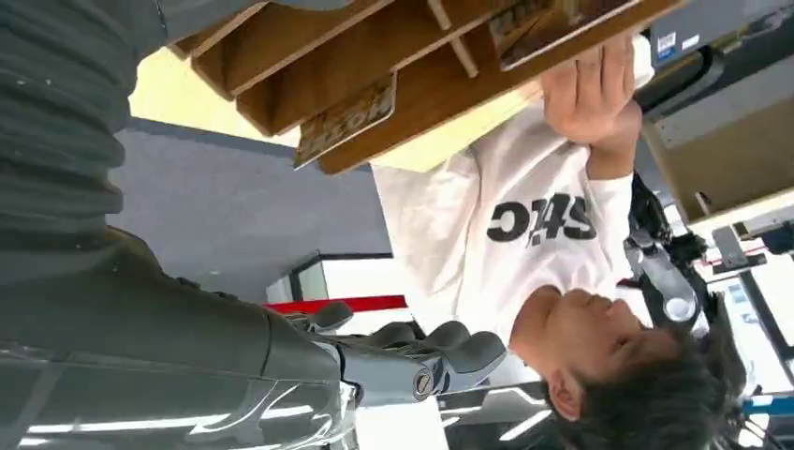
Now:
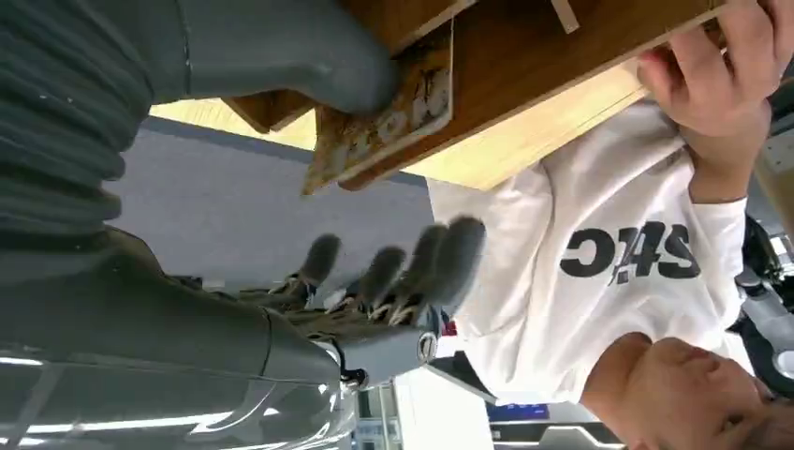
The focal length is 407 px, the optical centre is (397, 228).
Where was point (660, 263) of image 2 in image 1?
[565, 228]
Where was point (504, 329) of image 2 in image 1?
[445, 289]
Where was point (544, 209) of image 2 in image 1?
[473, 187]
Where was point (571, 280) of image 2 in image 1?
[496, 245]
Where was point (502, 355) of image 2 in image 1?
[445, 311]
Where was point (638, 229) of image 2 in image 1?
[547, 200]
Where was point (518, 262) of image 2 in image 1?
[453, 233]
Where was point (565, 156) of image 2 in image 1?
[489, 141]
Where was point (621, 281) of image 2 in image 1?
[535, 243]
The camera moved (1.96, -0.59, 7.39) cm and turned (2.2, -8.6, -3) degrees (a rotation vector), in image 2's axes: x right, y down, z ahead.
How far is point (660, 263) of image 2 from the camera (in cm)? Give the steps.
Same point in image 1: (565, 228)
Lens distortion: small
Corrected for the turn = (565, 228) rotated by (-2.2, 8.6, 3) degrees = (641, 255)
Disparity in x = 641 - 660 = -19 px
Pixels from centre = 641 - 397 = 244 px
Depth = (focal length * move right - pixels from centre * move ahead) / disparity = (407 * 1.96 - 244 * 7.39) / (-19) = (797.72 - 1803.16) / (-19) = -1005.44 / (-19) = 52.9 cm
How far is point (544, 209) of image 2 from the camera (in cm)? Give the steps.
Same point in image 1: (473, 187)
Lens distortion: small
Corrected for the turn = (473, 187) rotated by (-2.2, 8.6, 3) degrees = (540, 207)
Disparity in x = 540 - 544 = -4 px, too small to triangulate
Depth by eye ~ 48.9 cm
